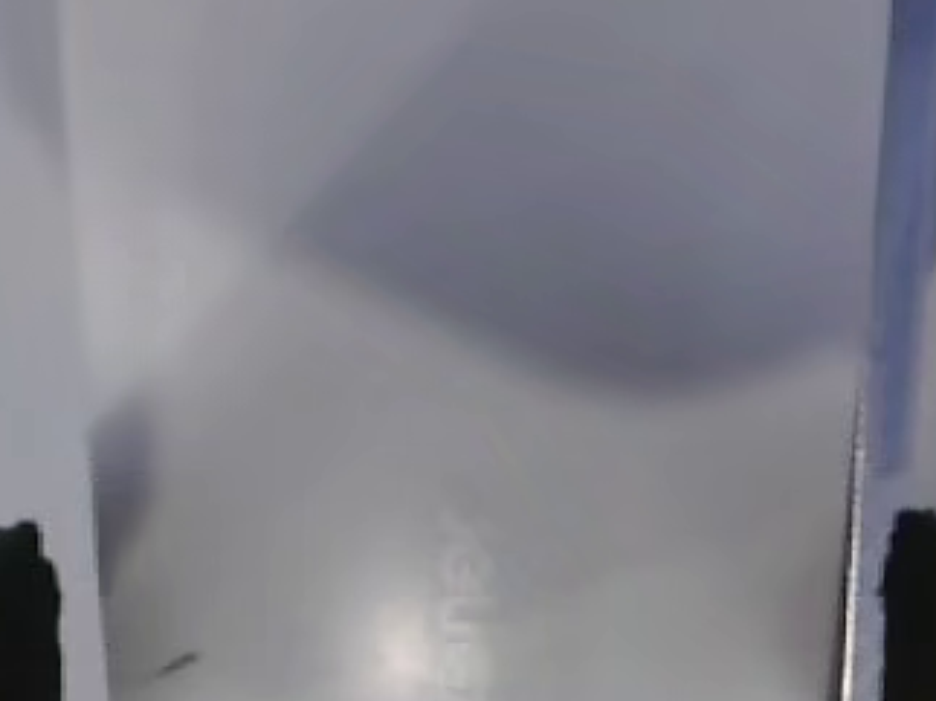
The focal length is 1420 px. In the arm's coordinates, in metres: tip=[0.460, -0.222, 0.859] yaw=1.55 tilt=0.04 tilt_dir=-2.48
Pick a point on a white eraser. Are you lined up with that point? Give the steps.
White eraser: pixel (473, 340)
Spot straight below the gripper: (462, 609)
Offset right in the picture ≈ 0.001 m
Offset up in the picture ≈ 0.025 m
Picture right, in the arm's axes = (cos(yaw), sin(yaw)) = (cos(1.55), sin(1.55)) = (0.021, 1.000)
Picture up, in the arm's axes = (-sin(yaw), cos(yaw)) = (-1.000, 0.021)
Move = offset right × picture right + offset up × picture up = 0.001 × (0.021, 1.000) + 0.025 × (-1.000, 0.021) = (-0.025, 0.002) m
New position = tip + move = (0.460, -0.222) + (-0.025, 0.002) = (0.435, -0.220) m
Length of the move = √((-0.025)² + 0.002²) = 0.025 m
Lined up (within 0.02 m)? 0.025 ≥ 0.02, so no
